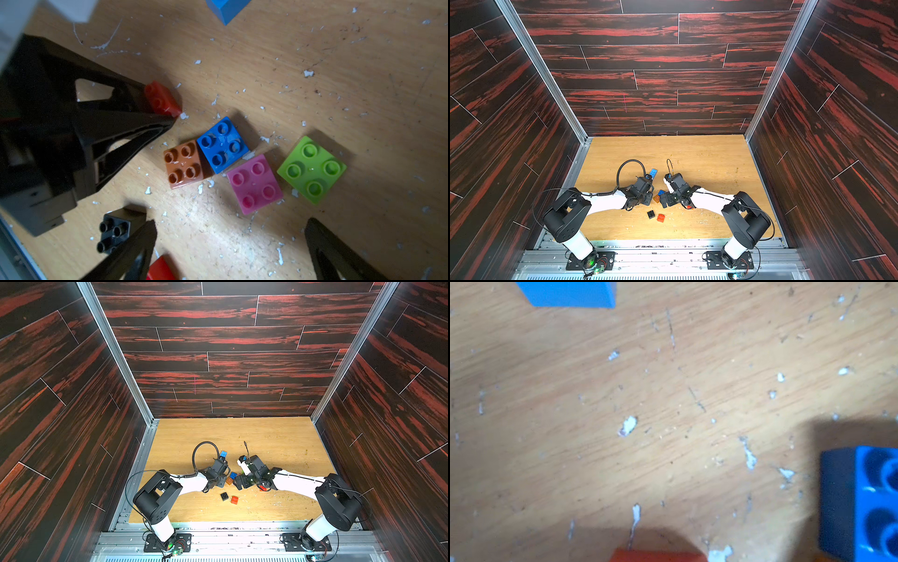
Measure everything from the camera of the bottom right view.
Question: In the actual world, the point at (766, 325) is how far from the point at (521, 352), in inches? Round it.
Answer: 4 in

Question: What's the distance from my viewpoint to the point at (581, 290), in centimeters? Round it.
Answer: 10 cm

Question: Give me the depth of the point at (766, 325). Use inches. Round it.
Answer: 4 in

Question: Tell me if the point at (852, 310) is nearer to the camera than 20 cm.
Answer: Yes

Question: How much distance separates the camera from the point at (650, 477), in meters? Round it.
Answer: 0.10 m

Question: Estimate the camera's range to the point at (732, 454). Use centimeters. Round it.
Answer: 10 cm

